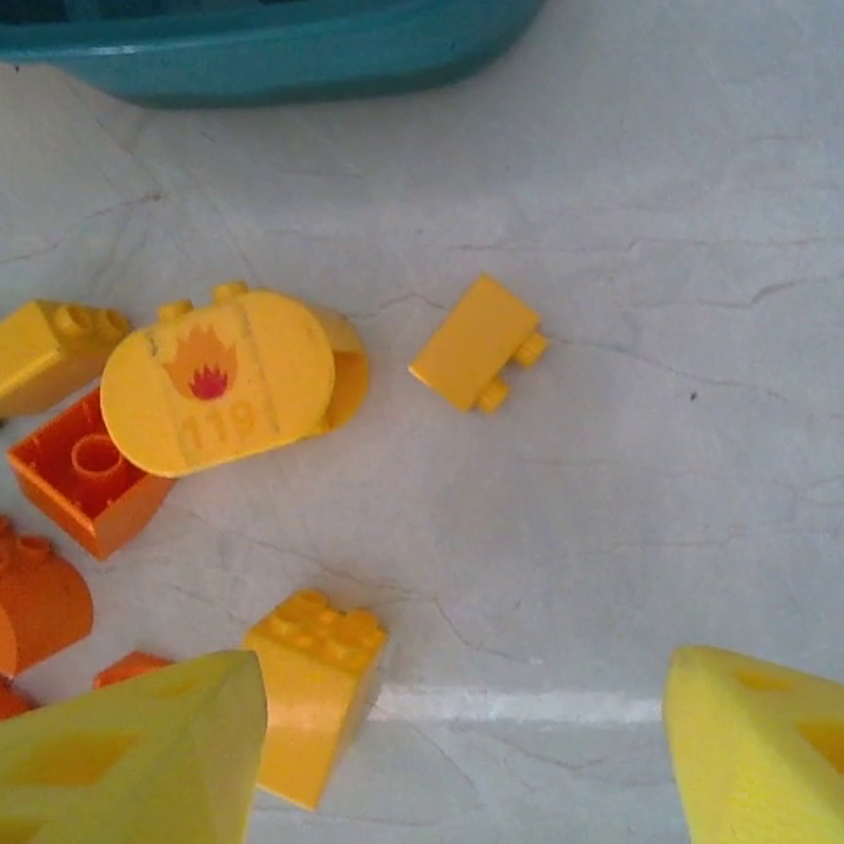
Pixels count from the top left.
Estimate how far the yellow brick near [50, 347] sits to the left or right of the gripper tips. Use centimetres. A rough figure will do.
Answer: Left 11 centimetres
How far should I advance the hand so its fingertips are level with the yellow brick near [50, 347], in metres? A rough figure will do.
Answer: About 0.10 metres
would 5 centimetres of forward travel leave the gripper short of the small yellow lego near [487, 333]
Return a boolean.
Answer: True
